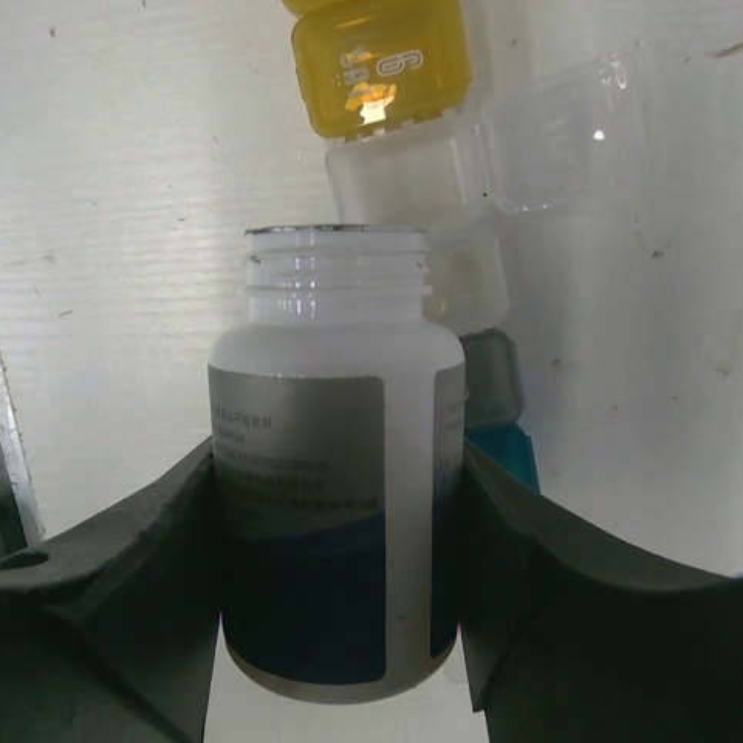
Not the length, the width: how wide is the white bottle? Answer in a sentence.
The real-world width of the white bottle is close to 45 mm.
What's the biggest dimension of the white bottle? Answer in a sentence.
The maximum extent of the white bottle is roughly 83 mm.
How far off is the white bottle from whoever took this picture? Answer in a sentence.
The white bottle lies at roughly 98 mm from the camera.
